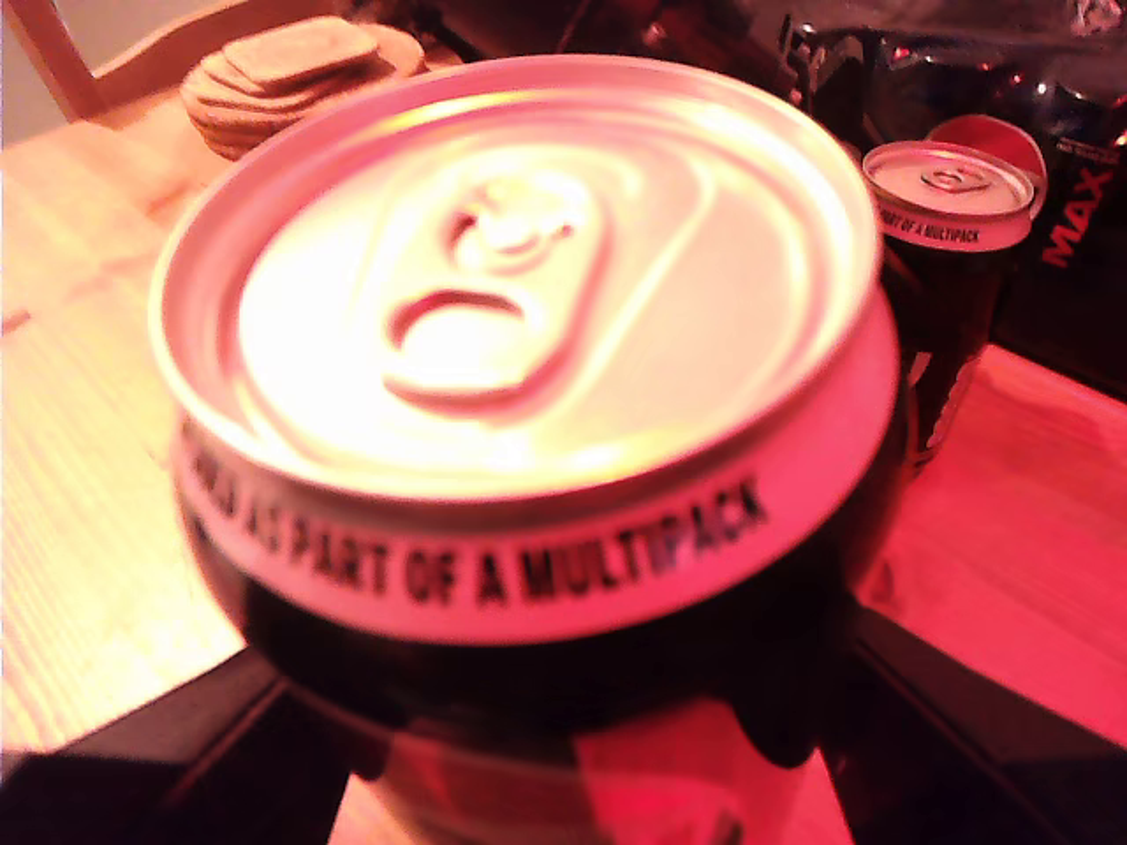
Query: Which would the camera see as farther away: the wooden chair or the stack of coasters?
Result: The wooden chair is the more distant one.
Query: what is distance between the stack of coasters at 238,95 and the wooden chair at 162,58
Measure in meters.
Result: Roughly 0.19 m in a straight line.
